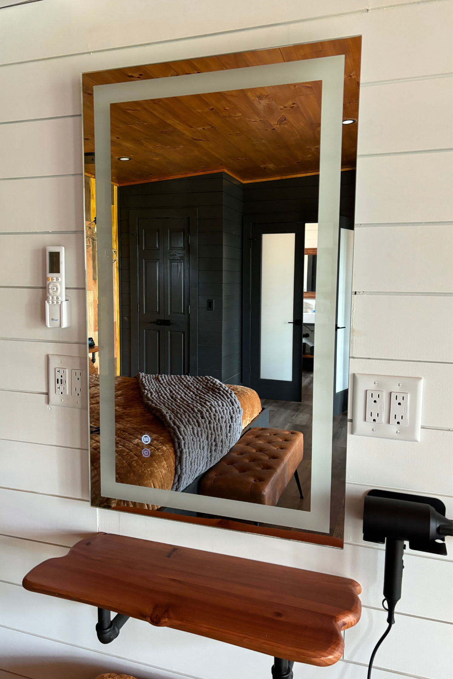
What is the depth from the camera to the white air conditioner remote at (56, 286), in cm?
132.8
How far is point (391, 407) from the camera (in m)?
1.06
